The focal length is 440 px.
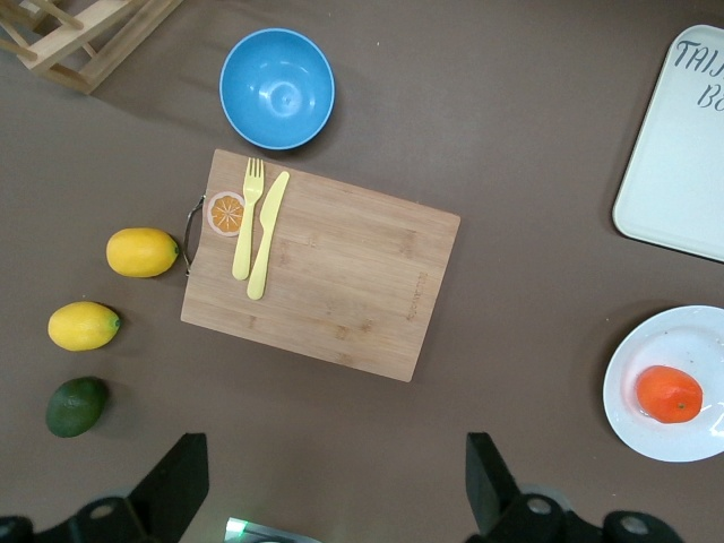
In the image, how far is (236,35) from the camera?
0.551m

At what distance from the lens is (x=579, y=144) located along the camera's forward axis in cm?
56.4

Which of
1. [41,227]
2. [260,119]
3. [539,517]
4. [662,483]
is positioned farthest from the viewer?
[662,483]

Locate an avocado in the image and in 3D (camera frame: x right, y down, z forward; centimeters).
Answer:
(78, 406), at (-38.5, 17.5, 58.3)

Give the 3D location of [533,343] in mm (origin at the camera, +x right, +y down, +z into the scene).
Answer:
(233, 93, 608)

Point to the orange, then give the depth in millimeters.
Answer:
[670,394], 558 millimeters

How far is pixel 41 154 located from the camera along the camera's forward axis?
57.8 centimetres

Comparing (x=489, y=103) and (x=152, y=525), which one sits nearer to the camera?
(x=152, y=525)

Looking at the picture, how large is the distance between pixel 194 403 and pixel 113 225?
27.2cm

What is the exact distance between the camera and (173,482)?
0.409ft

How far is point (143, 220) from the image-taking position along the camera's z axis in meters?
0.589

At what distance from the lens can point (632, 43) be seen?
544 mm

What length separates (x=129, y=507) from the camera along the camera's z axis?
0.108 metres

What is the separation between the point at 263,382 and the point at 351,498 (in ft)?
0.721

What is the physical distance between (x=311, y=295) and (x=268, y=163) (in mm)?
181

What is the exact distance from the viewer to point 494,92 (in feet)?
1.824

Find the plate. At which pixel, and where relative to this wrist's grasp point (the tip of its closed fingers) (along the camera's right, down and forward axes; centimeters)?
[666,334], offset (42.4, 1.7, 43.3)

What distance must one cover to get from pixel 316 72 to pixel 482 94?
21.1 cm

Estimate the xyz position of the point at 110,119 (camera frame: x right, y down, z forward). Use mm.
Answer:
(-334, -206, 569)

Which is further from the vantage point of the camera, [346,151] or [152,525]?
[346,151]
